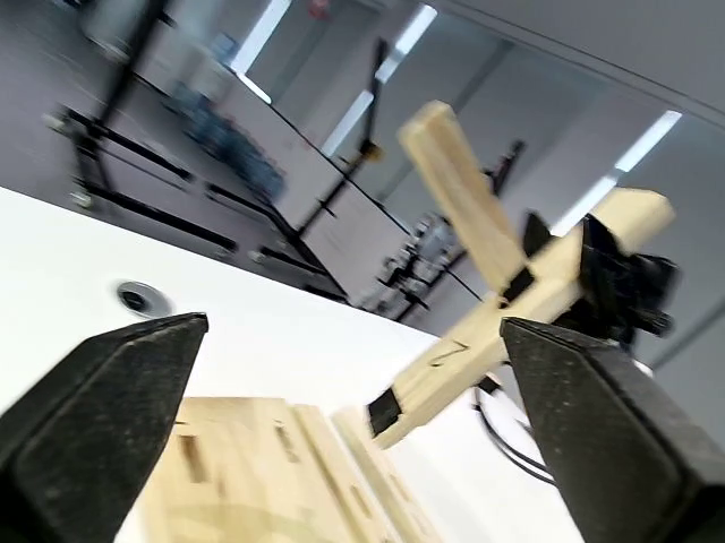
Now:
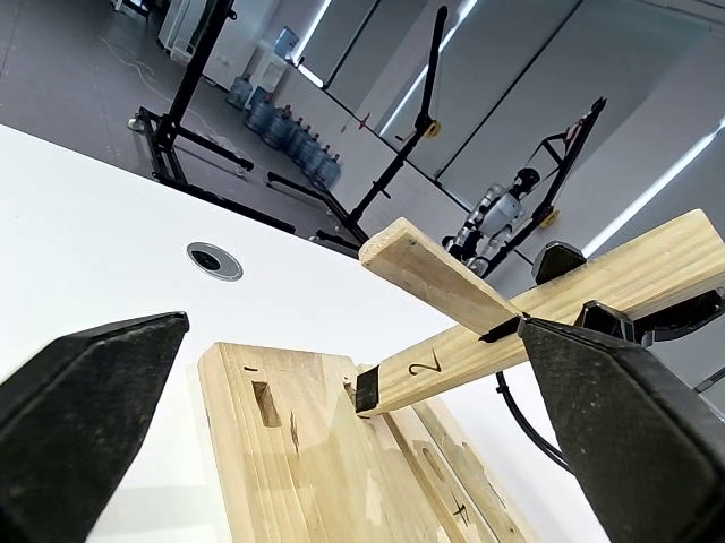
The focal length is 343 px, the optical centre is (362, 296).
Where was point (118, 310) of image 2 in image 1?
[34, 364]
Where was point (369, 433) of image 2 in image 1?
[299, 478]
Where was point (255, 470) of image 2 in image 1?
[179, 530]
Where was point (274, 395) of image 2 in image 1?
[202, 448]
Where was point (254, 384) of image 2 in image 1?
[181, 438]
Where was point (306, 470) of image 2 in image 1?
[232, 524]
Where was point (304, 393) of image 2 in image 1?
[233, 442]
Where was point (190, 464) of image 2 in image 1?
hidden
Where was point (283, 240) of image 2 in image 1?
[220, 272]
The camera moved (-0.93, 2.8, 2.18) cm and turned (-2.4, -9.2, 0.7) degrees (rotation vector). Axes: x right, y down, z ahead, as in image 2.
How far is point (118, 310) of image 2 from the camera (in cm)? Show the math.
Match in image 1: (34, 364)
Lens distortion: small
Corrected for the turn = (34, 364) rotated by (2.4, 9.2, -0.7) degrees = (128, 345)
Shift in y = 345 - 310 = 35 px
Pixels from centre = 345 - 296 = 49 px
Depth = (focal length × move down - pixels from centre × move ahead) / shift = (343 × 2.8 - 49 × 2.18) / 35 = (960.4 - 106.82) / 35 = 853.58 / 35 = 24.4 cm
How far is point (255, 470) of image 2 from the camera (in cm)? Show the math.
Match in image 1: (179, 530)
Lens distortion: small
Corrected for the turn = (179, 530) rotated by (2.4, 9.2, -0.7) degrees = (251, 497)
Shift in y = 497 - 470 = 27 px
Pixels from centre = 497 - 296 = 201 px
Depth = (focal length × move down - pixels from centre × move ahead) / shift = (343 × 2.8 - 201 × 2.18) / 27 = (960.4 - 438.18) / 27 = 522.22 / 27 = 19.3 cm
